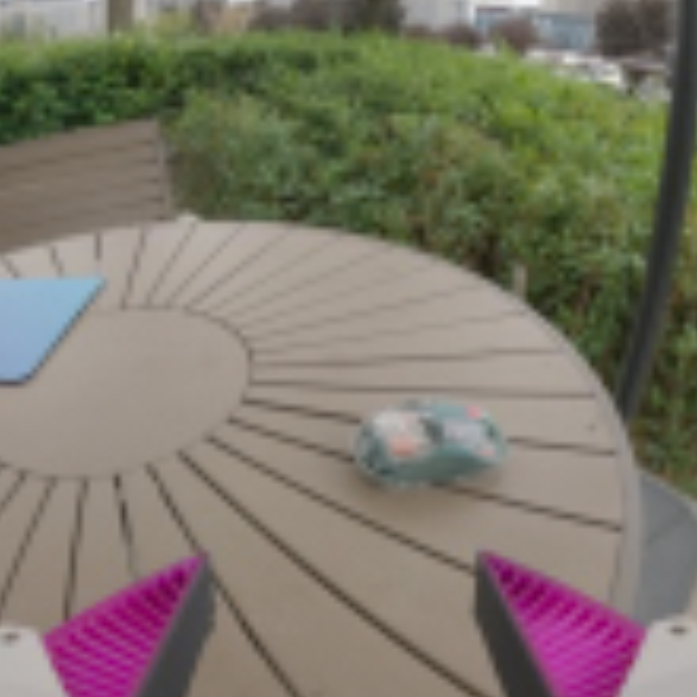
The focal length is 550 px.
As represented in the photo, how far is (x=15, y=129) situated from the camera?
2838 mm

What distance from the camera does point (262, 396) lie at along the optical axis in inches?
16.08

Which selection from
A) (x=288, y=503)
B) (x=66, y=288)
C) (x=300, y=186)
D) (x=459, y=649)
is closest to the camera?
(x=459, y=649)

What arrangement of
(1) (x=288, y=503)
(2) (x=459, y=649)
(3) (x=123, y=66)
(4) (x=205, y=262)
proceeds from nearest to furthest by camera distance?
(2) (x=459, y=649) < (1) (x=288, y=503) < (4) (x=205, y=262) < (3) (x=123, y=66)

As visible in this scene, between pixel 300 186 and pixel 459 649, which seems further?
pixel 300 186

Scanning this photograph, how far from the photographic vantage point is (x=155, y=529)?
0.958 ft

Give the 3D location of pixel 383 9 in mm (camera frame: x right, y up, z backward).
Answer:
(420, 4105, -5810)

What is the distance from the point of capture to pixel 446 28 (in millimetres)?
6020

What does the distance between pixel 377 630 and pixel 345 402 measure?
0.625 ft

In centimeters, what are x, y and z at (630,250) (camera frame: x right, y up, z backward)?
(81.3, 28.5, -143.9)

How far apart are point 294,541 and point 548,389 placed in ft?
0.797

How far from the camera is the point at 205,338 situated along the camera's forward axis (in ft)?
1.567

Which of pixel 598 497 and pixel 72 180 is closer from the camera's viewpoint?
pixel 598 497

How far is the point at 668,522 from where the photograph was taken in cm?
105.4

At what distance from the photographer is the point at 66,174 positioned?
108.8cm

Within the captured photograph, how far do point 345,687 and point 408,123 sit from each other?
223.1 cm

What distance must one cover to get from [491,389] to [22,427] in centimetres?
36.1

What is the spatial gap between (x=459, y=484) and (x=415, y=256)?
1.286ft

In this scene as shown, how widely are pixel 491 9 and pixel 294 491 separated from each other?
7182 millimetres

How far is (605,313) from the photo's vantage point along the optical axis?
151.7cm

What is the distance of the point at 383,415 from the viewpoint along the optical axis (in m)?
0.345

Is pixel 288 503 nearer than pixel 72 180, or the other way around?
pixel 288 503

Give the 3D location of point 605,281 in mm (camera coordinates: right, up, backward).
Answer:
(743, 194, -1481)
